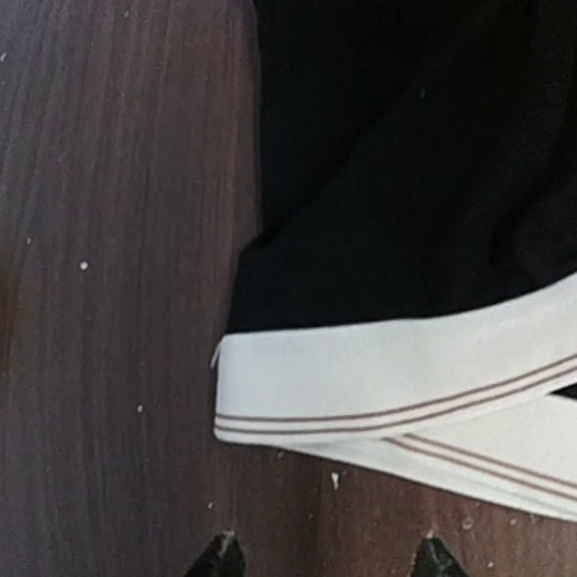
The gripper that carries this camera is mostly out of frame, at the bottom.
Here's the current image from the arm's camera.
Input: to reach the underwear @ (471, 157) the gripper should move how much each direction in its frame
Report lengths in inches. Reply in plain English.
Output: Looks like 2.1 inches to the right, 2.6 inches up and 4.5 inches forward.
